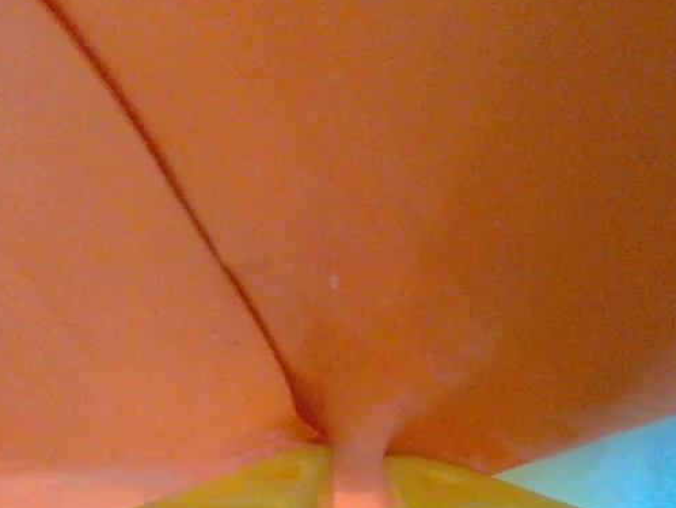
The straight-line distance between the surface at [50, 443] and the surface at [627, 435] is 114 mm.
The real-world distance between the surface at [551, 216] and the surface at [48, 349] is approximately 93 mm.
The estimated depth of the surface at [551, 216] from the camera is 60 mm.
From where the picture was taken, the surface at [4, 423] is about 117 mm away.
The surface at [340, 182] and the surface at [48, 349] differ in depth, and the closer of them is the surface at [340, 182].
The 3D distance between the surface at [42, 493] and the surface at [4, 423] comes to 23 mm.
The z-distance from the camera to the surface at [627, 435] is 71 mm.
In this image, the depth of the surface at [50, 443] is roughly 117 mm.
